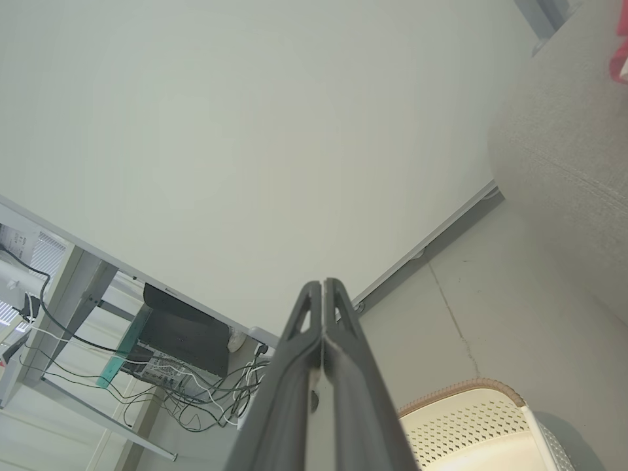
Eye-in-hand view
Prompt: If I'm looking through this camera, how far away is the point at 513,157? Round it. Answer in a sentence.
Response: Its depth is about 35 centimeters.

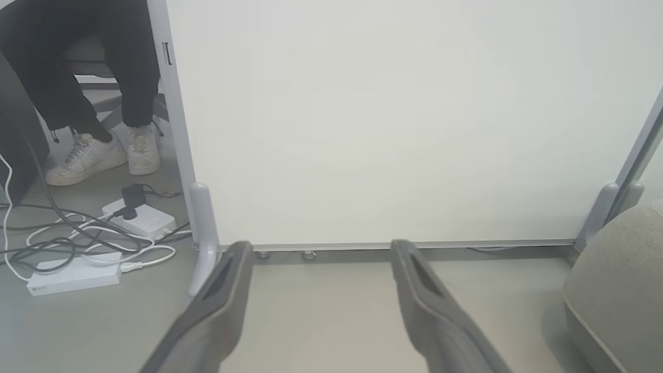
Prompt: If I'm looking through this camera, how far away is the point at 109,6? Round it. Answer in a sentence.
Response: Its depth is about 109 centimeters.

